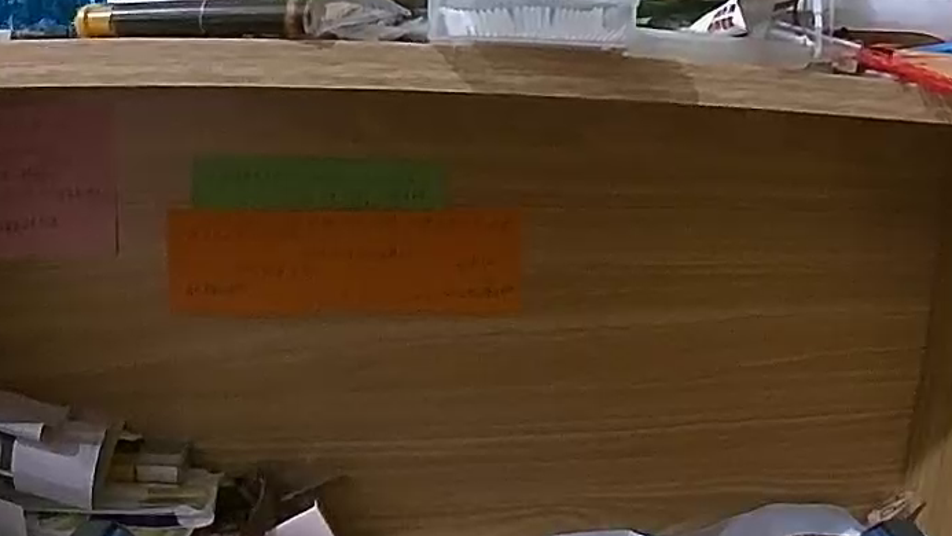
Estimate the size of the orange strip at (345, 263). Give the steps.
True size: about 20.5 cm
Endpoints: (168, 263), (521, 263)
Size in the image = 521 - 168 = 353 px
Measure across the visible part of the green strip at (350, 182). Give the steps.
True size: about 14.4 cm
Endpoints: (191, 182), (445, 182)
Size in the image = 445 - 191 = 254 px
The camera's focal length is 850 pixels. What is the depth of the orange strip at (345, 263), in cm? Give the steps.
Distance from the camera = focal length * true size / size in the image = 850 * 20.5 / 353 = 49.4 cm
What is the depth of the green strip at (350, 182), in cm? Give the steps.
Distance from the camera = focal length * true size / size in the image = 850 * 14.4 / 254 = 48.2 cm
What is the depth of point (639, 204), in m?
0.506
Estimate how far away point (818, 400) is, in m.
0.567
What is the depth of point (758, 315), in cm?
54.1
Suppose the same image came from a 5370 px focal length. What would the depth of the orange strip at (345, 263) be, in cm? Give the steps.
Distance from the camera = focal length * true size / size in the image = 5370 * 20.5 / 353 = 311.9 cm
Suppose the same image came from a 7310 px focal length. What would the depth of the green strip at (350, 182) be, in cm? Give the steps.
Distance from the camera = focal length * true size / size in the image = 7310 * 14.4 / 254 = 414.4 cm
